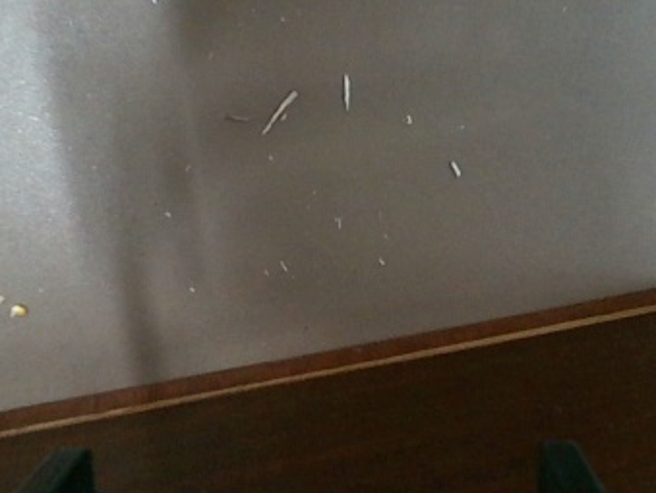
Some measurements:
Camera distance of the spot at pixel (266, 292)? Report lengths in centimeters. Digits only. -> 26.4
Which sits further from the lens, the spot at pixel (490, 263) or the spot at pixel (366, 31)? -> spot at pixel (490, 263)
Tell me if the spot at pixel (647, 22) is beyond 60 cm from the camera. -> no
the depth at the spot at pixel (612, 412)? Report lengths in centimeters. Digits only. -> 23.7
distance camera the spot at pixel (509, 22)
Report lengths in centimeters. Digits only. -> 24.5
